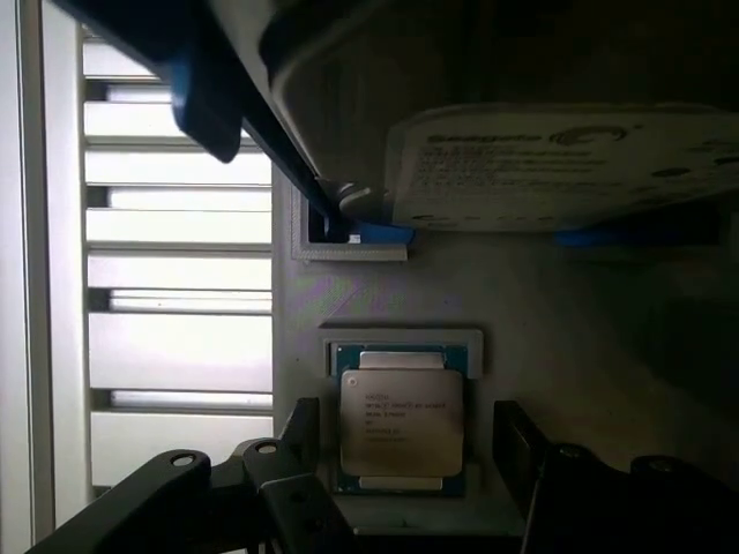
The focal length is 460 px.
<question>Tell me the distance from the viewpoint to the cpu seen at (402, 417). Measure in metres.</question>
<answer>The camera is 0.156 metres from the cpu seen at (402, 417).</answer>
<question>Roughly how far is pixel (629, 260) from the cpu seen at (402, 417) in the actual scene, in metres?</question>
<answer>I'd say 0.097 metres.</answer>
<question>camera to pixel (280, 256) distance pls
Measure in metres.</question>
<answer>Roughly 0.168 metres.</answer>
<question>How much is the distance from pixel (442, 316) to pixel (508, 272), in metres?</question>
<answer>0.029 metres or so.</answer>
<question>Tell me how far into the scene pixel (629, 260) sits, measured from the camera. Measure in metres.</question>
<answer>Its depth is about 0.159 metres.</answer>
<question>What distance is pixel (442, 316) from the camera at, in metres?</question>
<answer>It's about 0.166 metres away.</answer>
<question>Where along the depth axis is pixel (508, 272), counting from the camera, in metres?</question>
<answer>Around 0.165 metres.</answer>
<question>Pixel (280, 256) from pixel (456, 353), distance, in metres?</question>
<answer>0.073 metres</answer>
